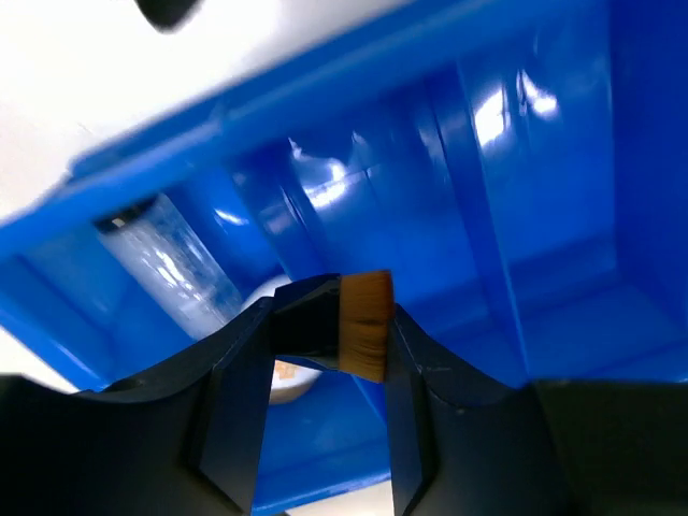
The range from the camera to the spot at pixel (597, 271) is 25.3 centimeters.
Looking through the camera, the spot at pixel (98, 153) is about 19.1 centimeters away.
The distance of the spot at pixel (69, 334) from the spot at pixel (234, 479) is about 10.2 centimeters.
The distance separating the spot at pixel (588, 142) and the spot at pixel (16, 211) is roughly 28.6 centimeters.
The image puts the spot at pixel (404, 114) at a depth of 19.3 centimeters.
The spot at pixel (98, 153) and the spot at pixel (597, 271) are 27.8 centimeters apart.
The spot at pixel (69, 334) has a depth from the camera of 15.6 centimeters.
Taking the spot at pixel (234, 479) as the reference, the spot at pixel (16, 211) is farther away by 11.3 centimeters.
